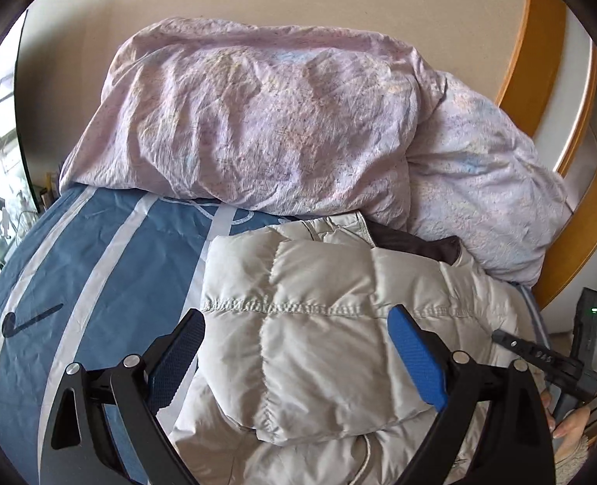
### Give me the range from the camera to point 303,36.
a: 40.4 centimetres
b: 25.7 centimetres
b

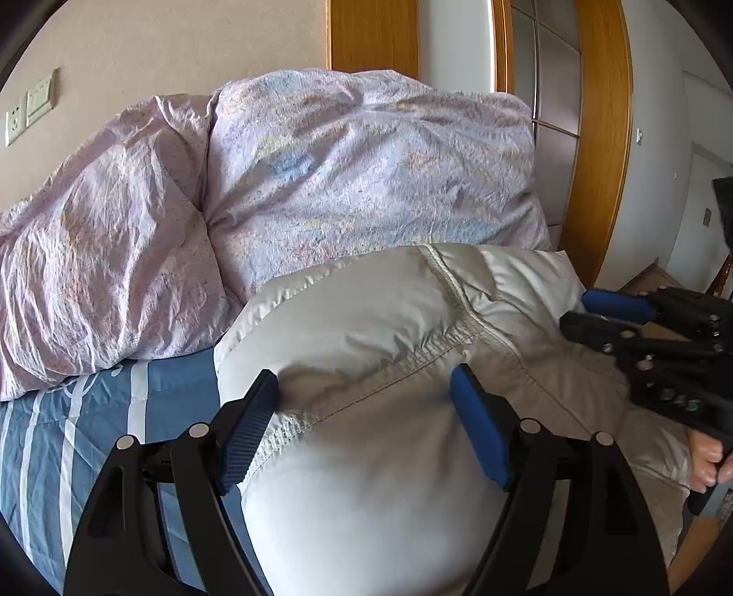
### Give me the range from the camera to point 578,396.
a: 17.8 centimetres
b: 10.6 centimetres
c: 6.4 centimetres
b

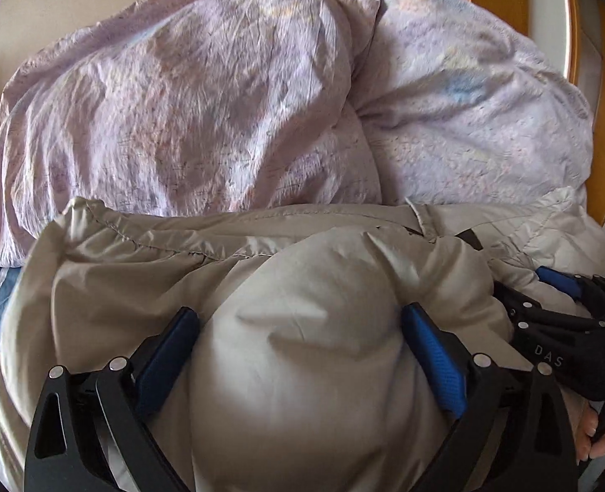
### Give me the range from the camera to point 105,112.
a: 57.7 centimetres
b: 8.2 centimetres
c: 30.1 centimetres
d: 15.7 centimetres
d

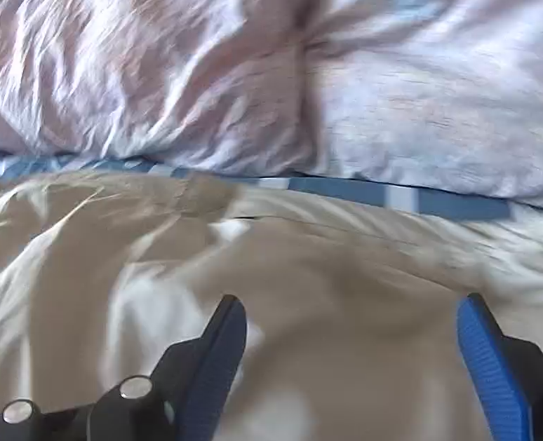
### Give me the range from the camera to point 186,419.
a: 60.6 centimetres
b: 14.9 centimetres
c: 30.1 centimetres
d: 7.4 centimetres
d

